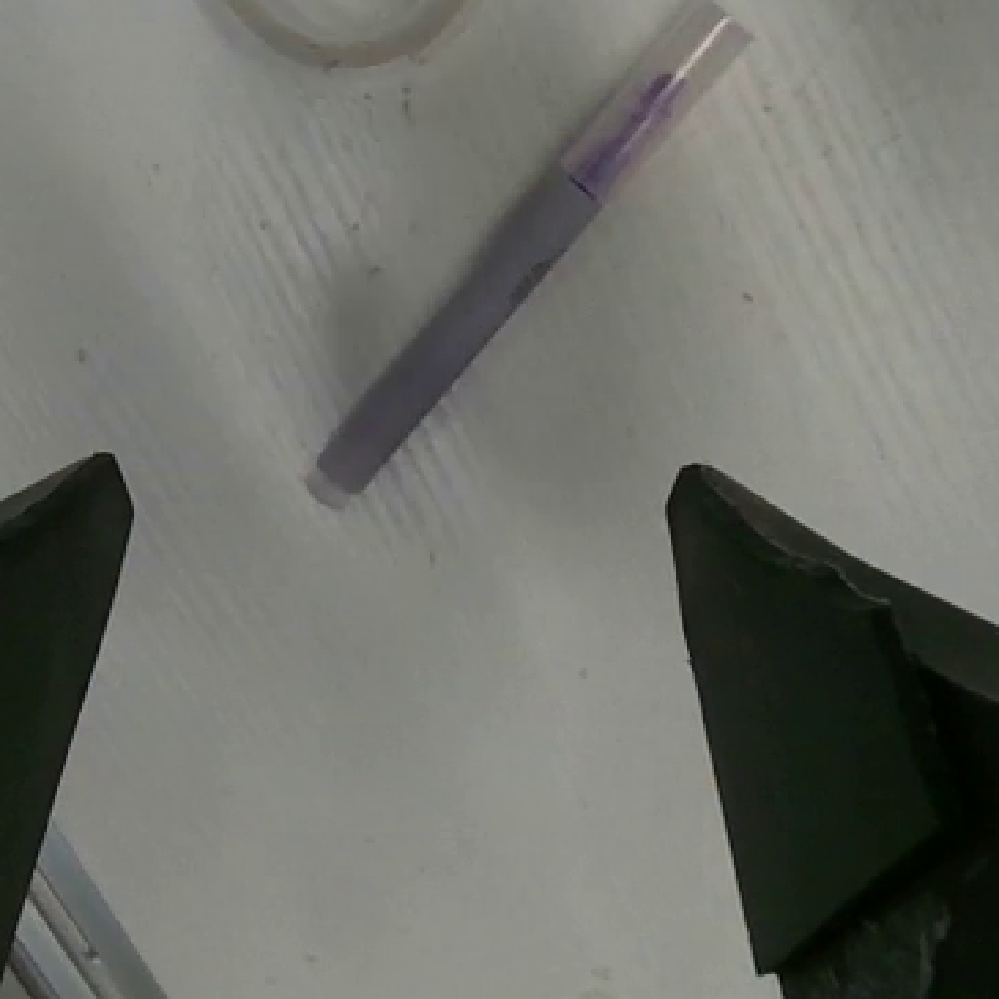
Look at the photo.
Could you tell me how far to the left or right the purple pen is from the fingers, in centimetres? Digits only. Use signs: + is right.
1.9
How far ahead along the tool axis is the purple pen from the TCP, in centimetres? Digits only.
5.8
